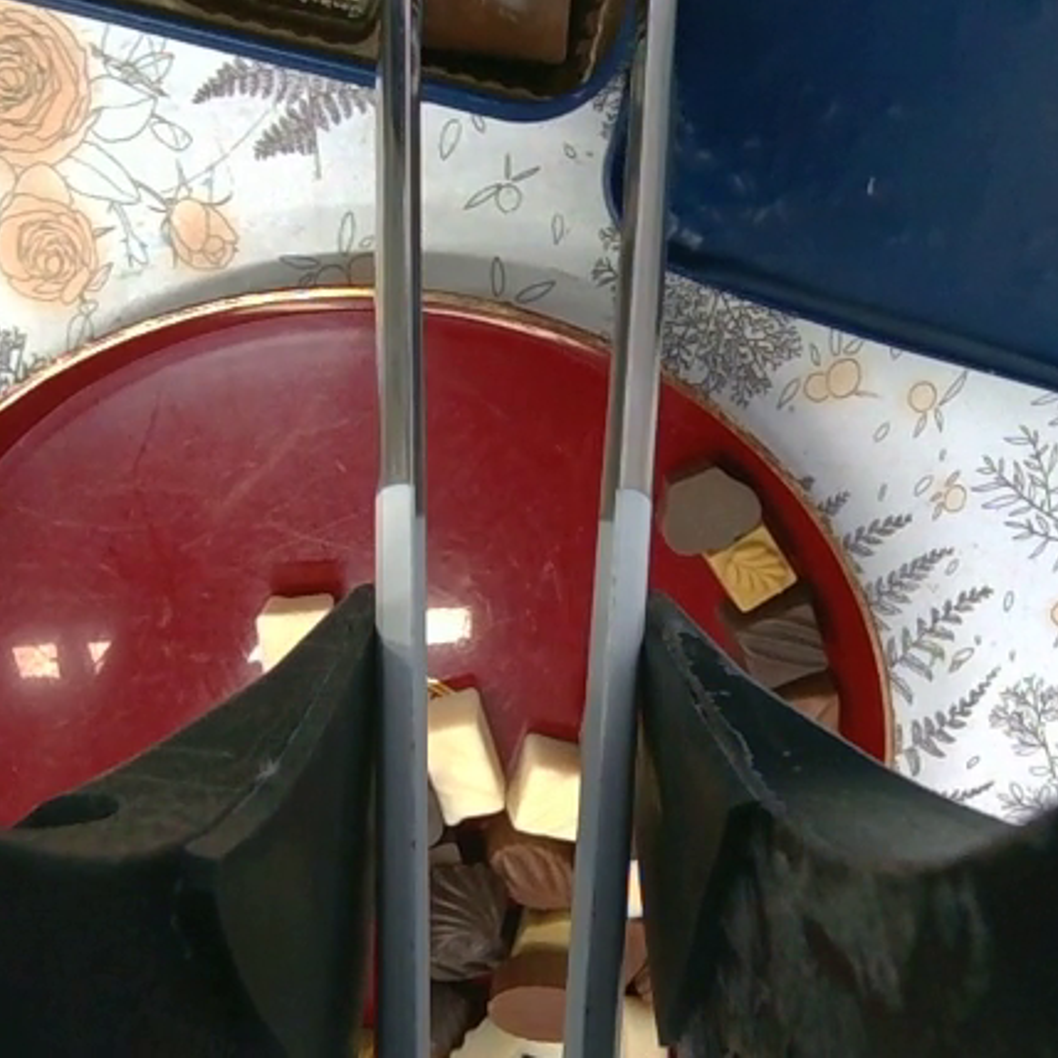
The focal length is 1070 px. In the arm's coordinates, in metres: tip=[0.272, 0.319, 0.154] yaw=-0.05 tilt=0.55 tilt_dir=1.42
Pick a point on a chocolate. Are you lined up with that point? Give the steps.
Chocolate: pixel (465, 896)
Spot straight below the gripper: (483, 369)
Error right in the picture: about -0.008 m
Error up in the picture: about -0.155 m
Picture right, in the arm's axes = (cos(yaw), sin(yaw)) = (cos(-0.05), sin(-0.05)) = (0.999, -0.050)
Picture up, in the arm's axes = (-sin(yaw), cos(yaw)) = (0.050, 0.999)
Move = error right * picture right + error up * picture up = -0.008 * (0.999, -0.050) + (-0.155) * (0.050, 0.999) = (-0.016, -0.154) m
New position = tip + move = (0.272, 0.319) + (-0.016, -0.154) = (0.256, 0.165) m
Distance to move = sqrt((-0.016)^2 + (-0.154)^2) = 0.155 m
Lined up (within 0.02 m)? 0.155 >= 0.02, so no
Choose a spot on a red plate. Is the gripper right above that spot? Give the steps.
Red plate: pixel (154, 490)
Spot straight below the gripper: (483, 369)
Error right in the picture: about -0.090 m
Error up in the picture: about -0.033 m
Picture right, in the arm's axes = (cos(yaw), sin(yaw)) = (cos(-0.05), sin(-0.05)) = (0.999, -0.050)
Picture up, in the arm's axes = (-sin(yaw), cos(yaw)) = (0.050, 0.999)
Move = error right * picture right + error up * picture up = -0.090 * (0.999, -0.050) + (-0.033) * (0.050, 0.999) = (-0.092, -0.028) m
New position = tip + move = (0.272, 0.319) + (-0.092, -0.028) = (0.180, 0.291) m
Distance to move = sqrt((-0.092)^2 + (-0.028)^2) = 0.096 m
Lined up (within 0.02 m)? 0.096 >= 0.02, so no
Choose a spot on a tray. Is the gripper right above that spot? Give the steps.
Tray: pixel (1041, 80)
Spot straight below the gripper: (483, 369)
Error right in the picture: about 0.143 m
Error up in the picture: about 0.073 m
Picture right, in the arm's axes = (cos(yaw), sin(yaw)) = (cos(-0.05), sin(-0.05)) = (0.999, -0.050)
Picture up, in the arm's axes = (-sin(yaw), cos(yaw)) = (0.050, 0.999)
Move = error right * picture right + error up * picture up = 0.143 * (0.999, -0.050) + 0.073 * (0.050, 0.999) = (0.147, 0.066) m
New position = tip + move = (0.272, 0.319) + (0.147, 0.066) = (0.419, 0.385) m
Distance to move = sqrt(0.147^2 + 0.066^2) = 0.161 m
Lined up (within 0.02 m)? 0.161 >= 0.02, so no
